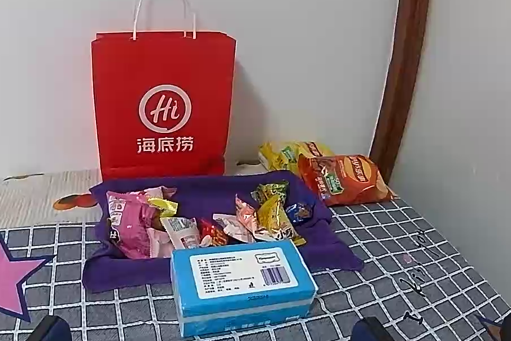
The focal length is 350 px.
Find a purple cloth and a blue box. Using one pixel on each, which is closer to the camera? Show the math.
Purple cloth: at (108, 268), depth ≈ 41.4 cm
Blue box: at (231, 286), depth ≈ 37.0 cm
Depths: 37.0 < 41.4
Closer to the camera: blue box
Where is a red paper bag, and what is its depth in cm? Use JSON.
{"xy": [161, 85], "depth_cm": 50.9}
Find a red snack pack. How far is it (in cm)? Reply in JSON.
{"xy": [340, 179], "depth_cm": 61.6}
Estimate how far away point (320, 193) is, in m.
0.595
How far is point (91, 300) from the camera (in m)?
0.406
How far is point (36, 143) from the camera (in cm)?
61.5
